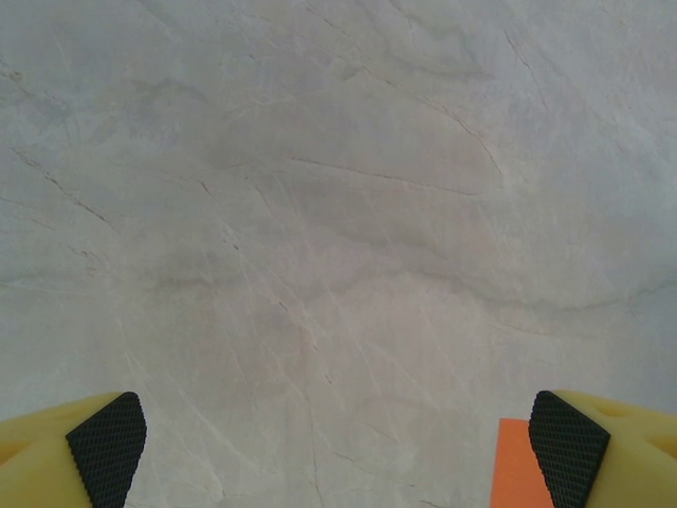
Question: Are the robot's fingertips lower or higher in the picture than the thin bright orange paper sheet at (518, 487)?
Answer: higher

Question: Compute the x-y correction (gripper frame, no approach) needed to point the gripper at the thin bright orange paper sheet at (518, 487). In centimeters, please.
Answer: 9.9cm to the right and 13.6cm down

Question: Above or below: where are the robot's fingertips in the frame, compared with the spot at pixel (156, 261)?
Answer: below

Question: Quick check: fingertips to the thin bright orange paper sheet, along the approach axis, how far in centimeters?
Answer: 7.5cm

